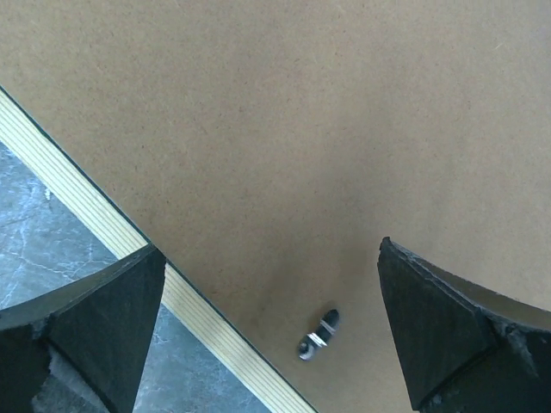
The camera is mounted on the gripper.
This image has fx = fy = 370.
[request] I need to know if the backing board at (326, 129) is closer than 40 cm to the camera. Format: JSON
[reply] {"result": true}
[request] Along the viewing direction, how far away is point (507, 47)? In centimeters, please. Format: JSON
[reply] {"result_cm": 23.0}
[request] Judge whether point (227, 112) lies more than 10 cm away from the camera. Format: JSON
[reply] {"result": true}
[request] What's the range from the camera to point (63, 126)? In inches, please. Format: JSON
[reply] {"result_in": 6.7}
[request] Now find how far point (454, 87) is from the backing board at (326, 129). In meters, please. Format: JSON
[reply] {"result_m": 0.086}
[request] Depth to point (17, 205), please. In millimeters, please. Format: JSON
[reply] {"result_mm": 176}
